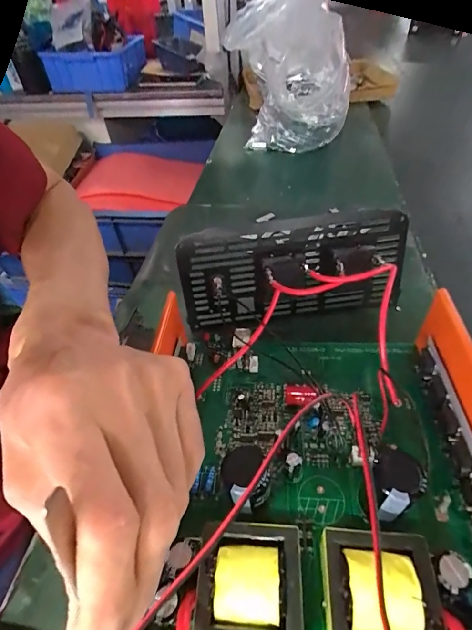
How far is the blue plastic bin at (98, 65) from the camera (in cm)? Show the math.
Opposite edges: (47, 78), (145, 60)
Actual span ≈ 24.4 cm
Span in the image = √((145 − 47)² + (78 − 60)²) = 100 px
Focal length ≈ 350 px
Distance from the camera = focal length × actual span / span in the image = 350 × 24.4 / 100 = 85.4 cm
